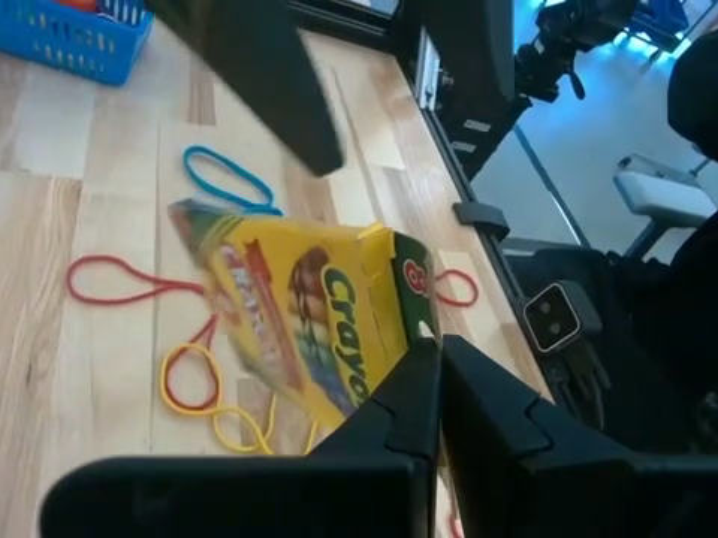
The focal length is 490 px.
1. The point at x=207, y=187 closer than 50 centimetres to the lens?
yes
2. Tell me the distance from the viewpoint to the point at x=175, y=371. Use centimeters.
27.3 centimetres
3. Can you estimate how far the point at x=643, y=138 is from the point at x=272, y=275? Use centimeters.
380.8 centimetres
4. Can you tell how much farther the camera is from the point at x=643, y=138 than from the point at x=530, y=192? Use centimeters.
98.6 centimetres
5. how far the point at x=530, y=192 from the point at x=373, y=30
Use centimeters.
182.3 centimetres
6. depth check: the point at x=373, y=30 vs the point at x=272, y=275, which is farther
the point at x=373, y=30
